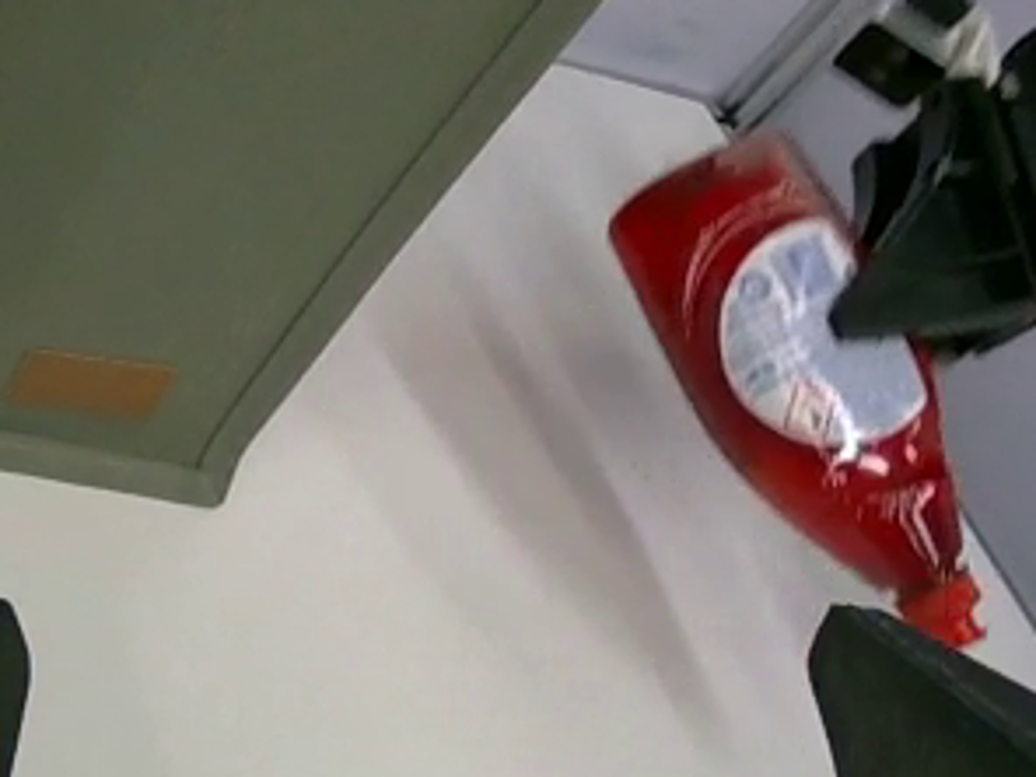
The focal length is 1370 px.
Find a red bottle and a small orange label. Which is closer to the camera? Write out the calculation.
Red bottle: pixel (740, 257), depth ≈ 50.3 cm
Small orange label: pixel (47, 379), depth ≈ 43.9 cm
Comparison: 43.9 < 50.3
Answer: small orange label
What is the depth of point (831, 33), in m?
0.98
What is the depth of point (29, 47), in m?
0.34
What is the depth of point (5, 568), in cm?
43.4
